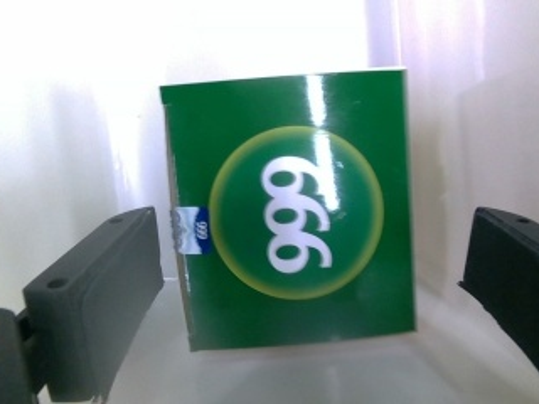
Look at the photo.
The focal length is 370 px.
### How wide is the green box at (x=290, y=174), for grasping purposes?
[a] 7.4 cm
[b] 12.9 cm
[a]

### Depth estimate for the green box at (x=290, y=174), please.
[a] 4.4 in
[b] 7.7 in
[a]

